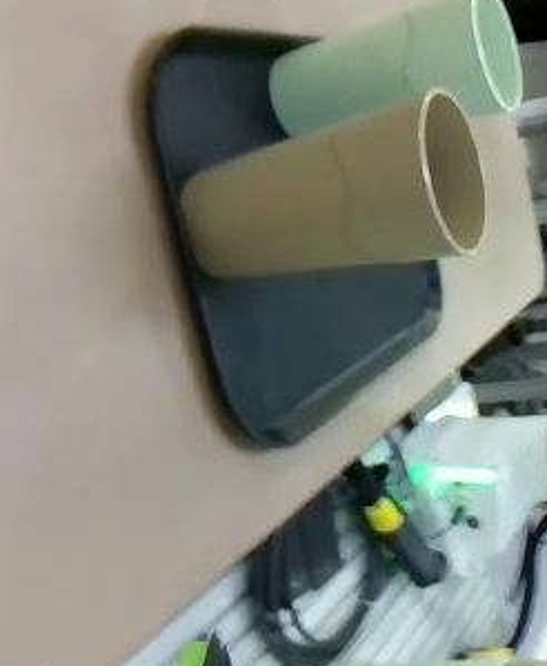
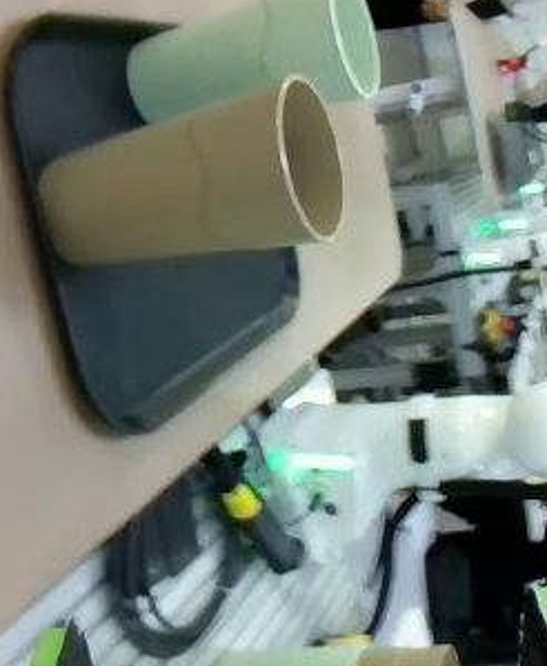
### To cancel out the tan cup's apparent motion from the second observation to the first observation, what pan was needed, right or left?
right

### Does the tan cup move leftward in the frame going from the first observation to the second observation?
yes

